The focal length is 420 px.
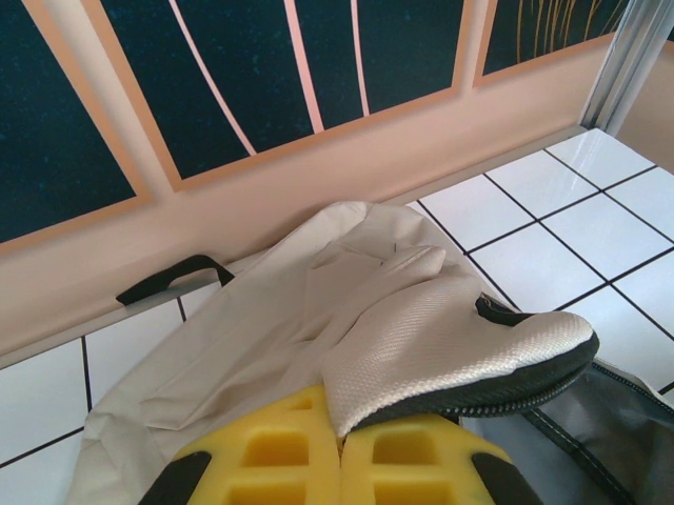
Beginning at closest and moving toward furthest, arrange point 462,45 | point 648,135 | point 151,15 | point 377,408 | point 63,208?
point 377,408, point 151,15, point 63,208, point 462,45, point 648,135

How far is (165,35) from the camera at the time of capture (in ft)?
1.000

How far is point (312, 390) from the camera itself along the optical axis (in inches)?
3.42

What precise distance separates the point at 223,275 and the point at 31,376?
204mm

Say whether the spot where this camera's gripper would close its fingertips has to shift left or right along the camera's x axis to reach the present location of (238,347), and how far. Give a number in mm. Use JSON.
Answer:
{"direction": "left", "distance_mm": 86}

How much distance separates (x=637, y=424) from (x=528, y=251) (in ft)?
0.670

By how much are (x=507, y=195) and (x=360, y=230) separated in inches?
7.56

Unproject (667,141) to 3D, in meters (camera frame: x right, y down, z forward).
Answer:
(0.442, -0.151, 0.549)

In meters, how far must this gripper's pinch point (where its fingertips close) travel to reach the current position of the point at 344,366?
0.017

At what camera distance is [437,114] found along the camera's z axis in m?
0.483

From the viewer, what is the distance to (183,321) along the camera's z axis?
0.424 metres

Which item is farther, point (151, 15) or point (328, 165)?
point (328, 165)

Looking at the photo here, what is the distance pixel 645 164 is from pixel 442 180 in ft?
0.839

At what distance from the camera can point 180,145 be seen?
1.212 ft

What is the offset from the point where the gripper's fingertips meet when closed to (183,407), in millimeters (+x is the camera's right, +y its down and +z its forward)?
(-125, 91, 245)

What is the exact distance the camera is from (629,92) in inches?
22.21

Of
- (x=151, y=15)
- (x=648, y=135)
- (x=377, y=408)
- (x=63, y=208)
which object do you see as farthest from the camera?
(x=648, y=135)

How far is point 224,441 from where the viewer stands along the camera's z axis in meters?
0.068

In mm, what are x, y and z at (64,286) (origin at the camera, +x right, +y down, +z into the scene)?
(-272, 32, 415)

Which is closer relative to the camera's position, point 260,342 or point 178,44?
point 178,44

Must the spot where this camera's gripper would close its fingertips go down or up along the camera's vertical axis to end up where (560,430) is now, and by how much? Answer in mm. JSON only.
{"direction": "down", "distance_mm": 91}

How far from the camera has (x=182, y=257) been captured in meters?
0.458

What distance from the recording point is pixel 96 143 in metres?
0.335

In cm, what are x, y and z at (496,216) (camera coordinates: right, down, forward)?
(18.9, -4.5, 48.6)

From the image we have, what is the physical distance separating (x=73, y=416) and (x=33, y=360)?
0.278ft

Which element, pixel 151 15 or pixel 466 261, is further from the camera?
pixel 466 261

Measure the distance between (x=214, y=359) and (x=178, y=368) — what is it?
3.4cm
